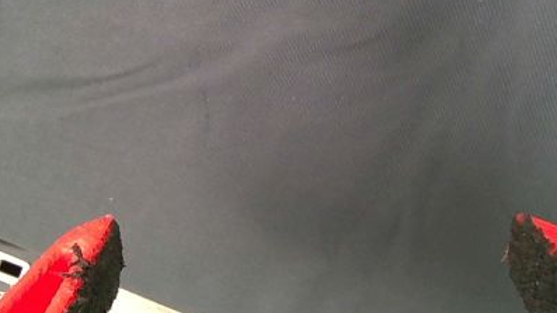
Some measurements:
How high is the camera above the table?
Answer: 16.8 centimeters
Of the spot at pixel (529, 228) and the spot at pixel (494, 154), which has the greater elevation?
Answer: the spot at pixel (529, 228)
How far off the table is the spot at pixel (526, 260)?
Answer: 9.1 centimeters
